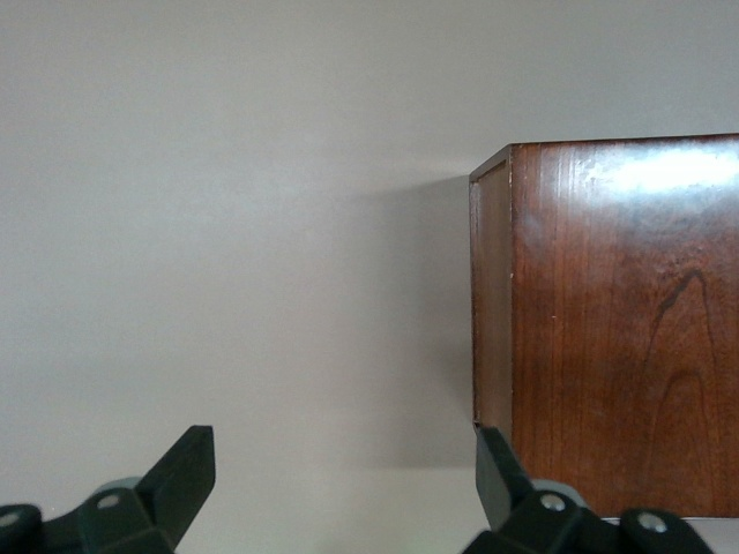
dist the box at <624, 323> to the surface at <319, 50>: 48.9 centimeters
camera depth of the surface at <394, 162>: 59.4 centimeters
deeper of the surface at <139, 149> and the surface at <521, 406>: The surface at <139, 149>
